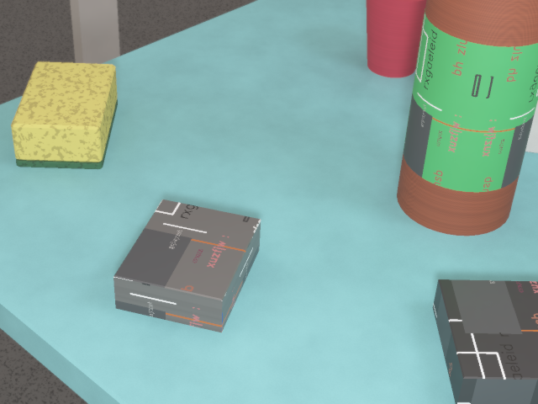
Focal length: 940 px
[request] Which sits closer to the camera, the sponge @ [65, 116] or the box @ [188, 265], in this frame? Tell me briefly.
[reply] The box, I think.
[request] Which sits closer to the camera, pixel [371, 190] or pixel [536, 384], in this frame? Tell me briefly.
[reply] Pixel [536, 384], I think.
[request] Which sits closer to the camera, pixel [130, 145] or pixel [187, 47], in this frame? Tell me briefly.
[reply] Pixel [130, 145], I think.
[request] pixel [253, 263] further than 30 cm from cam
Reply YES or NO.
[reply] YES.
